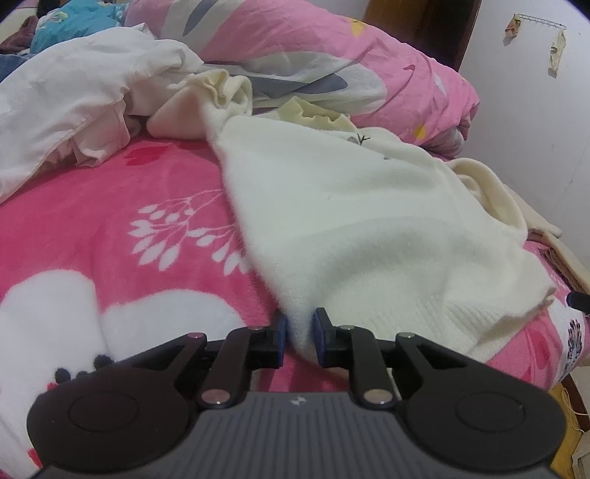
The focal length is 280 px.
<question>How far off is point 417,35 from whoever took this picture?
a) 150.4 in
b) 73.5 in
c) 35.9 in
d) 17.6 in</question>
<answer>b</answer>
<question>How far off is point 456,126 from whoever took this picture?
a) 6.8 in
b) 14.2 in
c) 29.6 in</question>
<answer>c</answer>
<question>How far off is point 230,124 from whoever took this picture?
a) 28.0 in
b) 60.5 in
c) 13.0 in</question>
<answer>c</answer>
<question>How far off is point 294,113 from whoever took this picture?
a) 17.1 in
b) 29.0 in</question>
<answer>a</answer>
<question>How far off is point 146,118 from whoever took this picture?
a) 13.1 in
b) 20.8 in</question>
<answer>a</answer>
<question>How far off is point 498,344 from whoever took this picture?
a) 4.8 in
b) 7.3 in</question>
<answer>b</answer>
